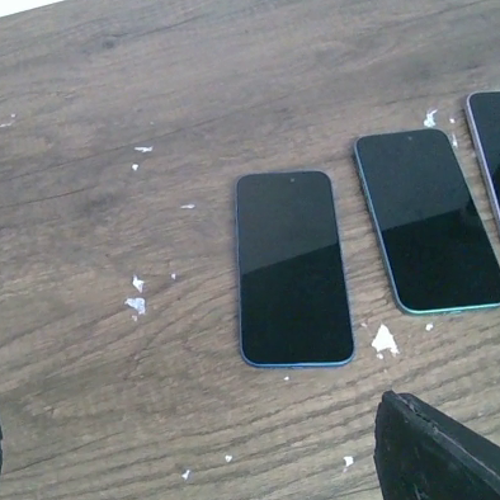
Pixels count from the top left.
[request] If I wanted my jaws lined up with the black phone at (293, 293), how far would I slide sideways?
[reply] 7.2 centimetres right
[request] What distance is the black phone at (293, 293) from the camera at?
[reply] 33.0 centimetres
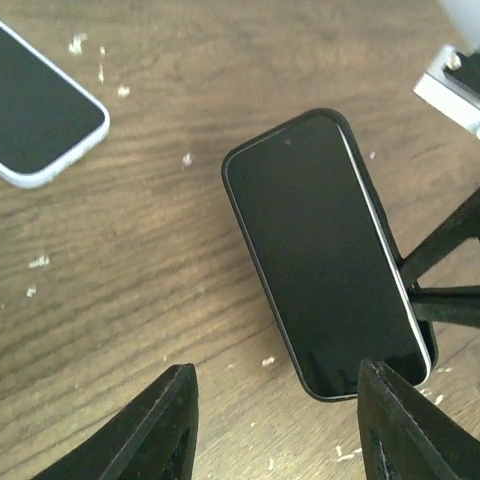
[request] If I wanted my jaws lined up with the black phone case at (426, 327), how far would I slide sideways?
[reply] 7.7 centimetres right
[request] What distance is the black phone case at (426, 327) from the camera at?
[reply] 20.2 centimetres
